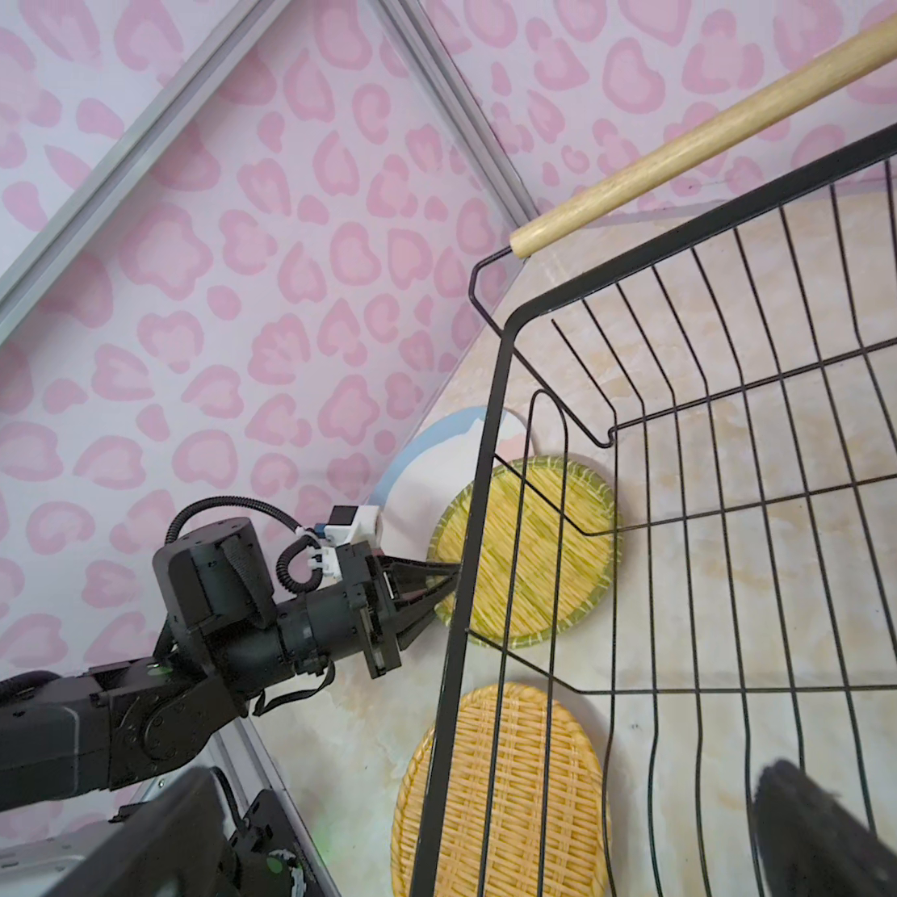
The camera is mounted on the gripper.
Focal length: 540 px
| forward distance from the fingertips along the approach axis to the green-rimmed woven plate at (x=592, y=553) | 309mm |
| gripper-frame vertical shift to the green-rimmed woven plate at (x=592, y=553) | down by 156mm |
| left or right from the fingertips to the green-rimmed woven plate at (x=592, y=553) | right |
